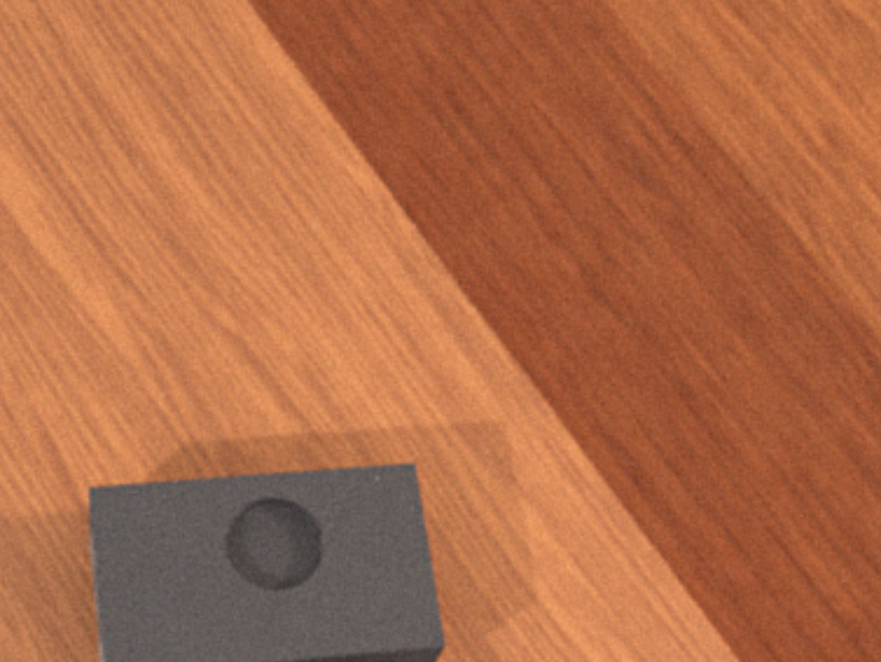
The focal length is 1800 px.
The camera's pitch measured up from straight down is 30 deg.
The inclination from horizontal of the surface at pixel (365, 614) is 0 deg.
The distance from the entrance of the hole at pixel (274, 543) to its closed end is 1 centimetre.
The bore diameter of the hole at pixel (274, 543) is 4 centimetres.
